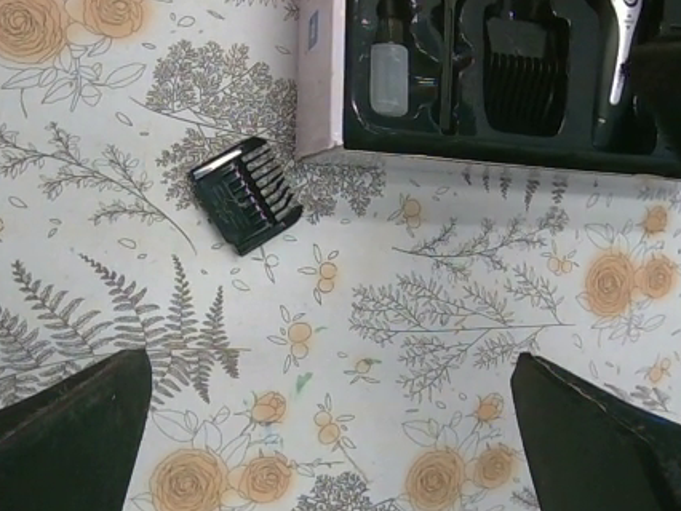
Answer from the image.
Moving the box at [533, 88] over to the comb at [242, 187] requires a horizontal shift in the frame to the left.
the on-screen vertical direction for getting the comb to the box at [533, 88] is up
